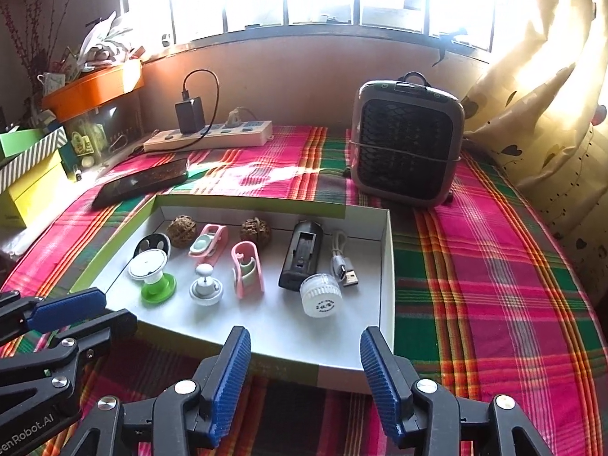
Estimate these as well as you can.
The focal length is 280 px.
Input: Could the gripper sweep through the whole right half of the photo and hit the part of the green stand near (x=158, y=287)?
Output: no
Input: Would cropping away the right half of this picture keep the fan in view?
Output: no
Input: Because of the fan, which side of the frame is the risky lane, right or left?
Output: right
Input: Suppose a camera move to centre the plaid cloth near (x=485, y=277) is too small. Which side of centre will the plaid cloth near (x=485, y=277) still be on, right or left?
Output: right
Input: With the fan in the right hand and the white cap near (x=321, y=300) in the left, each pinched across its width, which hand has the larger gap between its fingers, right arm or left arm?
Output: right arm
